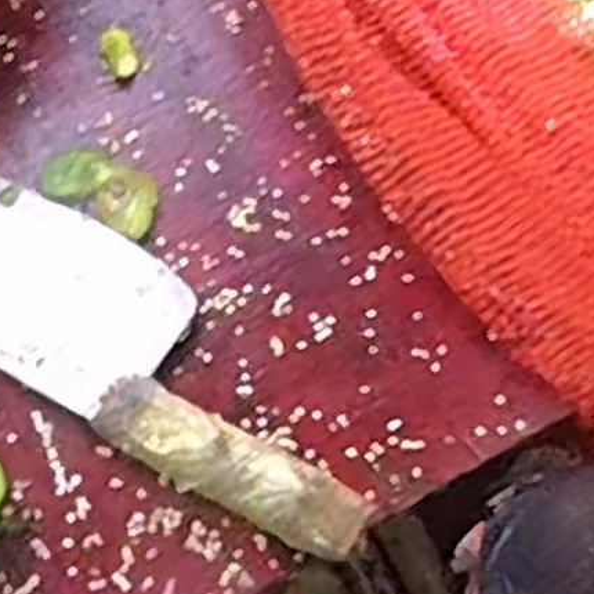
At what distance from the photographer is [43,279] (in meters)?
0.514

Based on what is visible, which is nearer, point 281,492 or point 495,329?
point 281,492

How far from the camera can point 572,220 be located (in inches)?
21.02

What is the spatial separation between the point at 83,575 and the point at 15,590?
0.030 metres

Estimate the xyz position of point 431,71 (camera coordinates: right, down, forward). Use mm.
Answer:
(69, -116, 575)

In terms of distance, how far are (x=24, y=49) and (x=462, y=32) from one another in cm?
23.2

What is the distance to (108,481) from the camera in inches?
18.73

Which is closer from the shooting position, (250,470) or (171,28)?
(250,470)

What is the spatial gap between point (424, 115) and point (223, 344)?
15.5 centimetres

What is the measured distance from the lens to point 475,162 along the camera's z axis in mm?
542

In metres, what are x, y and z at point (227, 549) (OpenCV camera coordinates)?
(-0.031, 0.113, 0.469)

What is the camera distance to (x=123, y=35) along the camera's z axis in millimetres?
583

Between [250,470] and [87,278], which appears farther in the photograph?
[87,278]

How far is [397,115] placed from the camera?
54.2 cm

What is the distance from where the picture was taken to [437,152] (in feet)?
1.779

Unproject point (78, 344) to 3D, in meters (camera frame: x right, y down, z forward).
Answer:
(-0.103, 0.022, 0.497)

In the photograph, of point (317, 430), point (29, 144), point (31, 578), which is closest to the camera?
point (31, 578)

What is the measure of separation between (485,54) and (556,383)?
0.175 metres

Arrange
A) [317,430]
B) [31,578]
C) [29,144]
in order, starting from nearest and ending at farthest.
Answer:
[31,578], [317,430], [29,144]

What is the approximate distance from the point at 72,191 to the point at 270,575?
21.6cm

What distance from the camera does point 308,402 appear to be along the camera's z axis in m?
0.507

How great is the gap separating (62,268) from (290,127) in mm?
146

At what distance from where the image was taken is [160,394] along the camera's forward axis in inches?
18.91
